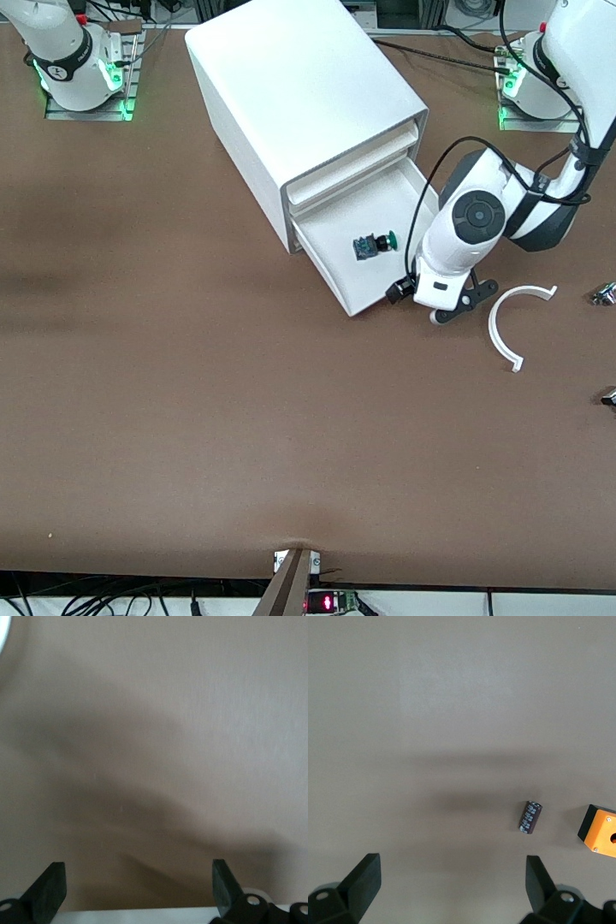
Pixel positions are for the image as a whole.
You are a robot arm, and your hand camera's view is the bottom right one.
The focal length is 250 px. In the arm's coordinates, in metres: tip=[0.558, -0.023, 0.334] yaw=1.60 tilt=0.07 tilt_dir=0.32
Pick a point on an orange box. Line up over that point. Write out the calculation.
Orange box: pixel (609, 832)
Spot straight below the gripper: (461, 769)
Error right in the image ≈ 0.279 m
Error up in the image ≈ -0.116 m
Image right, in the arm's axes = (cos(yaw), sin(yaw)) = (cos(1.60), sin(1.60)) = (-0.029, 1.000)
Image up, in the arm's axes = (-sin(yaw), cos(yaw)) = (-1.000, -0.029)
Move = error right × image right + error up × image up = 0.279 × (-0.029, 1.000) + (-0.116) × (-1.000, -0.029) = (0.108, 0.282) m
New position = tip + move = (0.558, -0.023) + (0.108, 0.282) = (0.666, 0.259) m
Length of the move = √(0.108² + 0.282²) = 0.302 m
Lined up to begin with (within 0.02 m)? 0.302 ≥ 0.02, so no
